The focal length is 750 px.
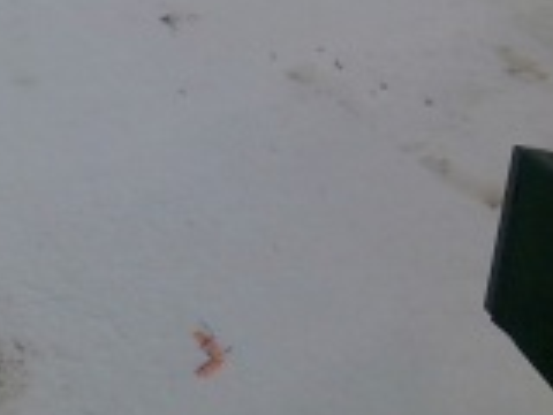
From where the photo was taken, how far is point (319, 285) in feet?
0.57

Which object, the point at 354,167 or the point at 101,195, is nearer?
the point at 101,195

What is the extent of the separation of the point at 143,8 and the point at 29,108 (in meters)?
0.07

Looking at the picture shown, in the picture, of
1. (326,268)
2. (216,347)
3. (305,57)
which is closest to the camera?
(216,347)

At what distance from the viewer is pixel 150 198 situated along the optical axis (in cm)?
18.6

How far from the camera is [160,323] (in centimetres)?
15.7

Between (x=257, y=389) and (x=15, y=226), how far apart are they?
68 mm

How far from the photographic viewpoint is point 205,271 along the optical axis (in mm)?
171

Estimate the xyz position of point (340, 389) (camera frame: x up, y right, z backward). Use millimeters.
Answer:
(-36, 12, -155)

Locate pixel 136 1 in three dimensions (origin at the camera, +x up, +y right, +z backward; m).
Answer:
(0.074, -0.050, -0.262)

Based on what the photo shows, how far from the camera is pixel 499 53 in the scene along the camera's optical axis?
10.74 inches

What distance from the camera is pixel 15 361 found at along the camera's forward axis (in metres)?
0.14

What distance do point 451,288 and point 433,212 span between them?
0.03 metres

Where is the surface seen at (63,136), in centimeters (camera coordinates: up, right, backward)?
(1.9, -5.8, -19.8)

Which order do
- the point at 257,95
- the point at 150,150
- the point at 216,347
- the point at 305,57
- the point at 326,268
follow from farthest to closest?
the point at 305,57 > the point at 257,95 > the point at 150,150 > the point at 326,268 > the point at 216,347

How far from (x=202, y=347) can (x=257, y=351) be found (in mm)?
11

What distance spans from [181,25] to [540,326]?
183mm

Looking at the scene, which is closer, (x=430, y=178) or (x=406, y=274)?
(x=406, y=274)

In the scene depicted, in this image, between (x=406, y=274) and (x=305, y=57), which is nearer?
(x=406, y=274)

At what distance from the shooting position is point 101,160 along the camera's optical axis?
19.4cm

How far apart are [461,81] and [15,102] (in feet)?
0.46

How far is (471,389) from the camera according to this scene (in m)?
0.16

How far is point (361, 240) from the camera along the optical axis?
0.19 meters
